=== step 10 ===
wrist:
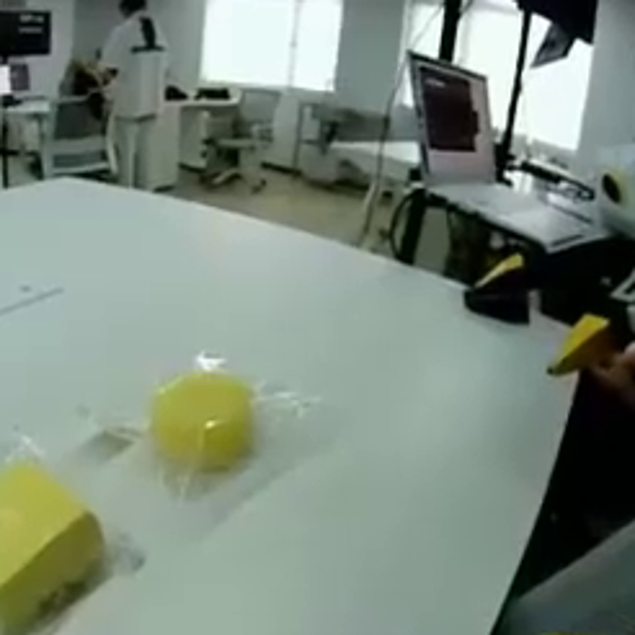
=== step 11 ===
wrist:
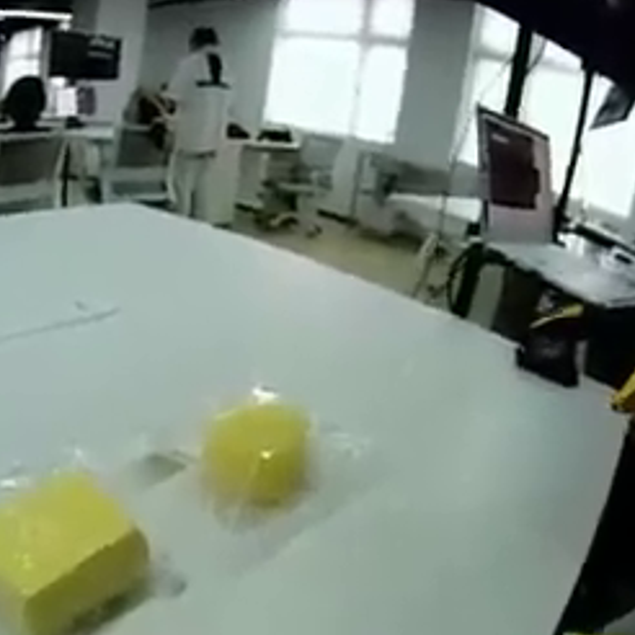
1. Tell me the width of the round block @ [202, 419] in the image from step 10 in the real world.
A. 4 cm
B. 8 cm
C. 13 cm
B
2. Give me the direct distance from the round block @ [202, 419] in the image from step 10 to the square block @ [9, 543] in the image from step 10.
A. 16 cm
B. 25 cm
A
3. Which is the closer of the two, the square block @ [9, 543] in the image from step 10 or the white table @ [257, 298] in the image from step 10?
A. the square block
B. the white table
A
